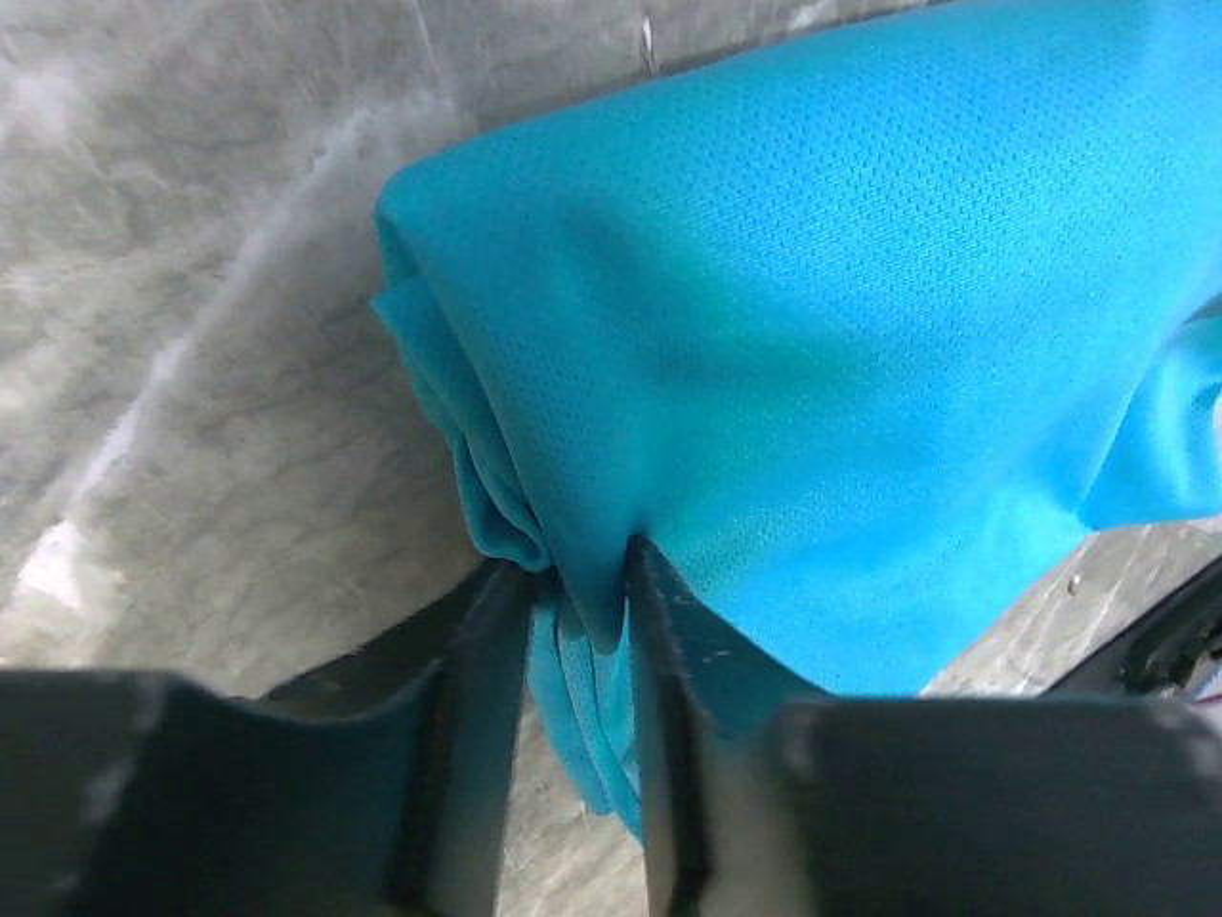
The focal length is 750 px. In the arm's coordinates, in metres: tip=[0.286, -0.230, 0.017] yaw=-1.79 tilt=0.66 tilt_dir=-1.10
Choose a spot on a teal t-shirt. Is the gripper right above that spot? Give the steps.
Teal t-shirt: at (821, 344)
Spot straight below the gripper: (578, 552)
Error right in the image ≈ 0.027 m
Error up in the image ≈ 0.047 m
Image right, in the arm's axes = (cos(yaw), sin(yaw)) = (cos(-1.79), sin(-1.79)) = (-0.217, -0.976)
Image up, in the arm's axes = (-sin(yaw), cos(yaw)) = (0.976, -0.217)
Move = error right * image right + error up * image up = 0.027 * (-0.217, -0.976) + 0.047 * (0.976, -0.217) = (0.040, -0.037) m
New position = tip + move = (0.286, -0.230) + (0.040, -0.037) = (0.326, -0.267) m
Length of the move = sqrt(0.040^2 + (-0.037)^2) = 0.054 m
Lined up (within 0.02 m)? 0.054 >= 0.02, so no
